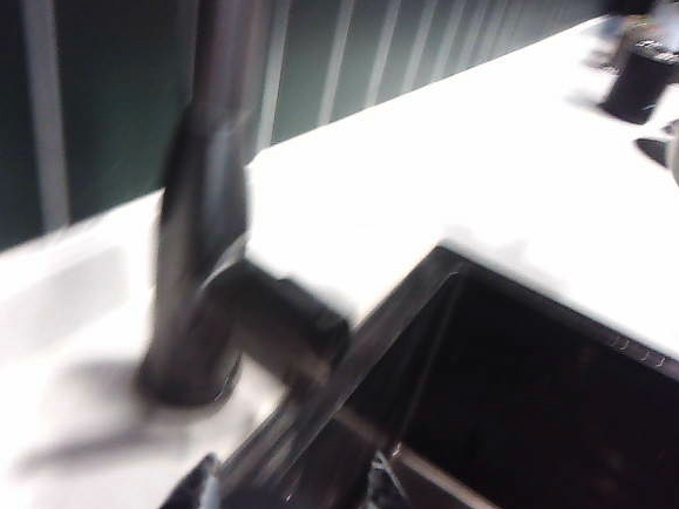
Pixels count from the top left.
Query: For the spot at (439, 80) and the small black container located at (644, 76), which is farther from the camera?
Result: small black container located at (644, 76)
Query: Is it the spot at (567, 162) or the spot at (658, 135) that's farther from the camera?
Result: spot at (658, 135)
Query: How far off is the spot at (372, 346) from whoever took this picture (m)? A rough figure will do. Digits only.
Result: 0.32
